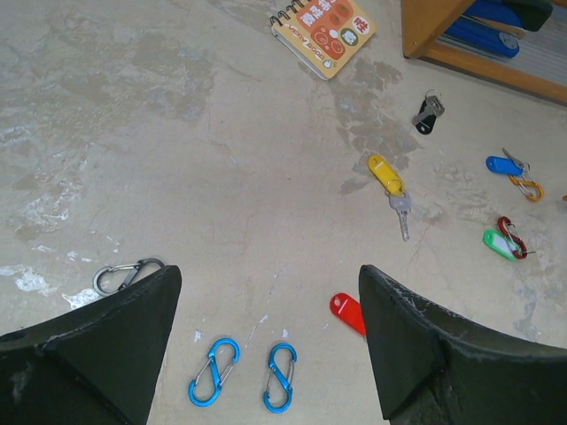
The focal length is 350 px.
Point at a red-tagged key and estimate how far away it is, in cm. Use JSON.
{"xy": [345, 307], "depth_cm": 30.7}
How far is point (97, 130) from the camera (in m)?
0.28
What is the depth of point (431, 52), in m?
0.39
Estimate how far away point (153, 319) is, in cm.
11.6
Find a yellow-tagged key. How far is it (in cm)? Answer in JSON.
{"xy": [381, 168], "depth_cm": 35.1}
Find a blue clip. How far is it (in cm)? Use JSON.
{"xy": [217, 378], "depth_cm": 26.1}
